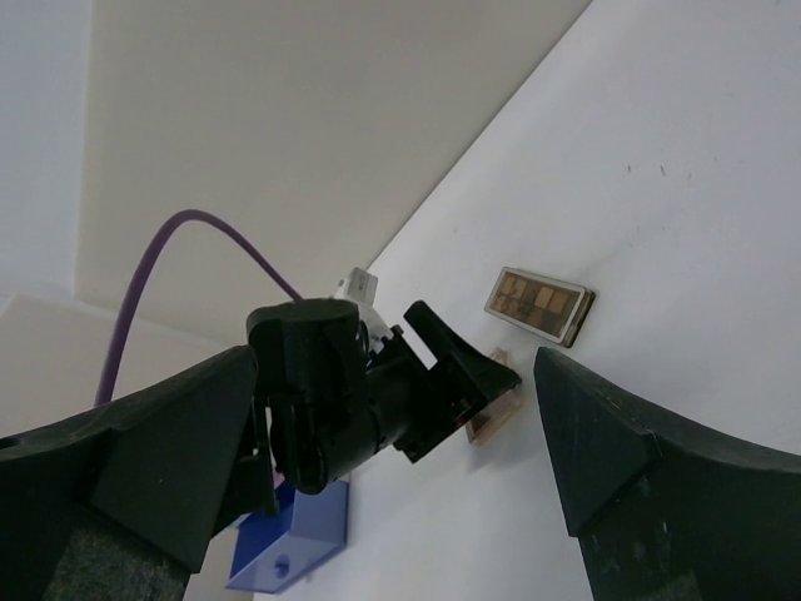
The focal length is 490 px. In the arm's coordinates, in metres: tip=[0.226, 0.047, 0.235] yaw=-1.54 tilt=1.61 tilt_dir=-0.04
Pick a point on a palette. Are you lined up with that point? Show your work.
Palette: pixel (548, 307)
Going straight down, the gripper lands at: (800, 514)
Gap right in the picture ≈ -0.100 m
Gap up in the picture ≈ 0.210 m
Picture right, in the arm's axes = (cos(yaw), sin(yaw)) = (cos(-1.54), sin(-1.54)) = (0.031, -1.000)
Picture up, in the arm's axes = (-sin(yaw), cos(yaw)) = (1.000, 0.031)
Move = gap right × picture right + gap up × picture up = -0.100 × (0.031, -1.000) + 0.210 × (1.000, 0.031) = (0.207, 0.107) m
Target = tip + move = (0.226, 0.047) + (0.207, 0.107) = (0.433, 0.154) m
Length of the move = √(0.207² + 0.107²) = 0.233 m
Lined up (within 0.02 m)? 0.233 ≥ 0.02, so no
